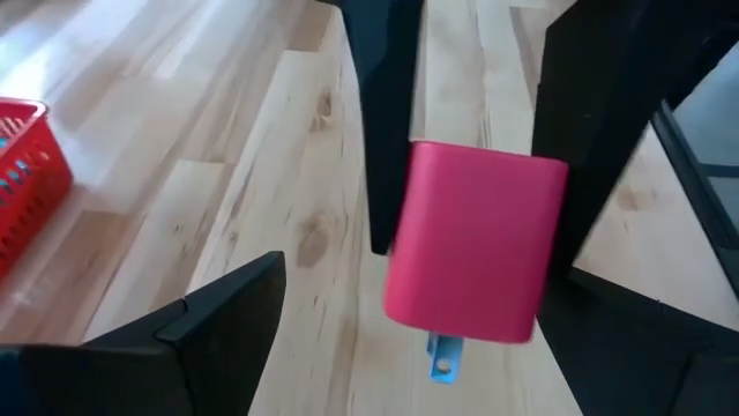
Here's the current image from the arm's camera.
fingertip move to the red-pink charger block near (x=483, y=194) (cm; count right and up and forward as positive): 1, 3, -3
required fingertip move to reach the red basket near (x=35, y=168) (cm; count right and up and forward as positive): -21, 1, 11
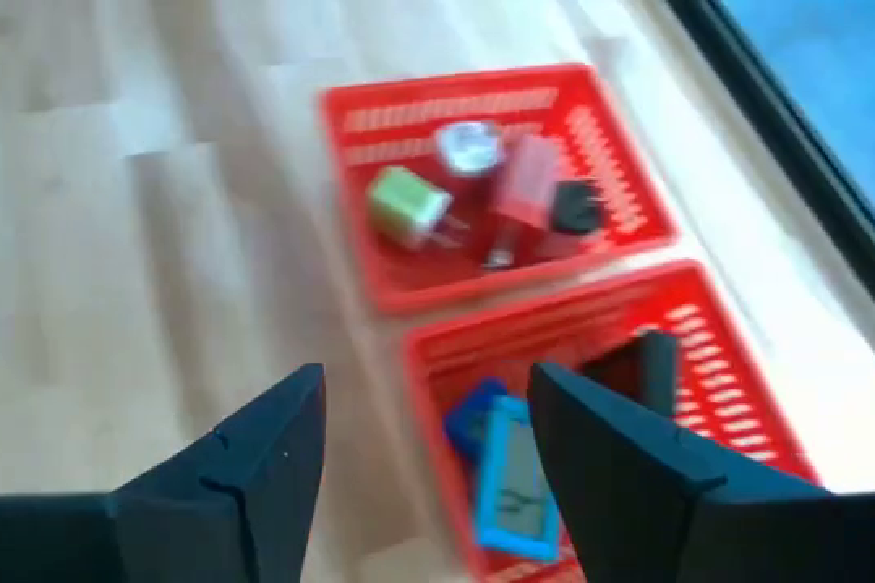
fingertip move to the small display near (x=516, y=509) (cm; count right and up and forward as positive): 4, -10, 7
required fingertip move to reach the red basket near (x=545, y=99) (cm; positive means right and up and forward): 8, 5, 22
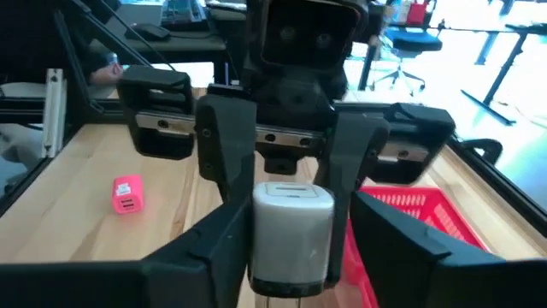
fingertip move to the basket near (x=422, y=201) (cm; positive means right and up and forward): 19, -14, 23
